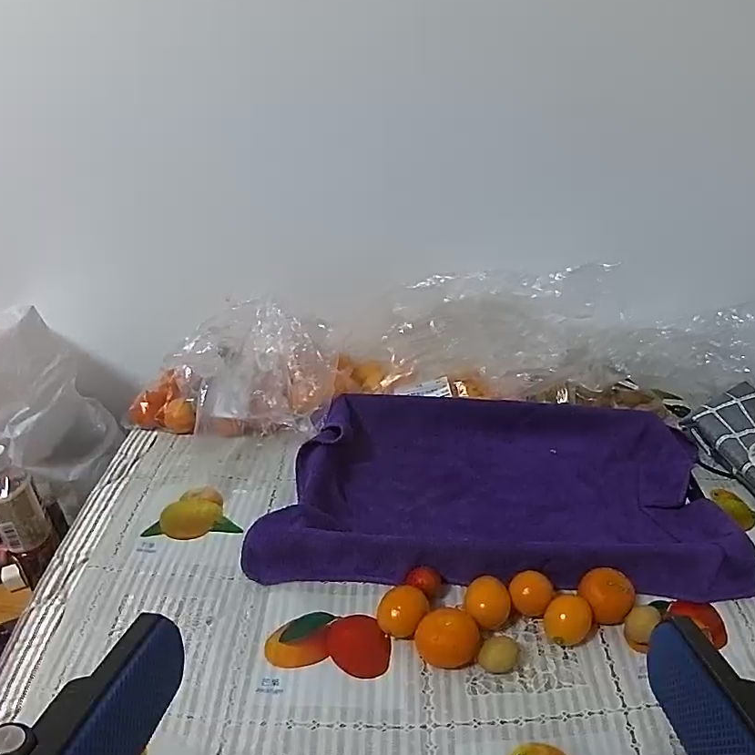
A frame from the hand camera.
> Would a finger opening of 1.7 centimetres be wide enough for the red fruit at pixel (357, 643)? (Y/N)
N
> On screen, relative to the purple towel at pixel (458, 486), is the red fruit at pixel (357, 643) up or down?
down
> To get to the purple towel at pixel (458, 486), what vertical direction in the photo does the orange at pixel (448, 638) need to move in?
up
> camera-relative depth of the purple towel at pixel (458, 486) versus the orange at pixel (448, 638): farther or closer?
farther
